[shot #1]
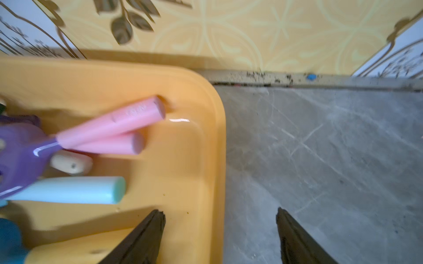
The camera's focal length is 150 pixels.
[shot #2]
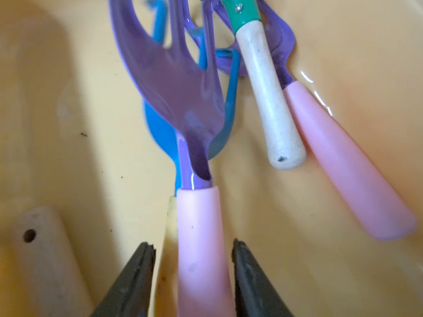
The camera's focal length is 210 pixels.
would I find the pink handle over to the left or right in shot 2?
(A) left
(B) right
(B) right
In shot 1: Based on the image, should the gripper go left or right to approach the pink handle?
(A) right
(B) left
(B) left
